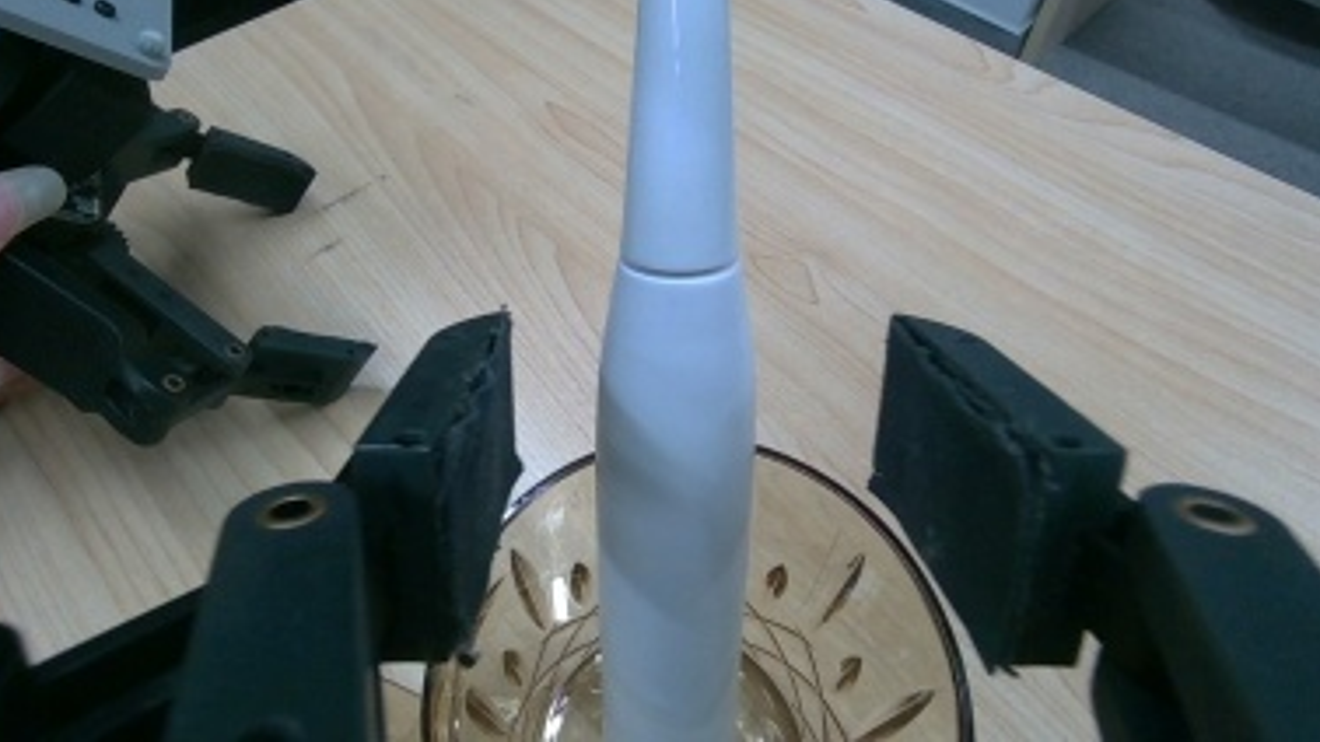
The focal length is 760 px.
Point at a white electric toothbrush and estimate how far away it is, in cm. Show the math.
Pixel: (677, 393)
Endpoints: (607, 322), (747, 322)
Apparent size = 747 - 607 = 140 px
Physical size ≈ 1.6 cm
Distance from the camera = focal length × physical size / apparent size = 760 × 1.6 / 140 = 8.7 cm
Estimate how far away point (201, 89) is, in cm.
35.1
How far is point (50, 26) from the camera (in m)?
0.162
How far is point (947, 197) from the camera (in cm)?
30.5
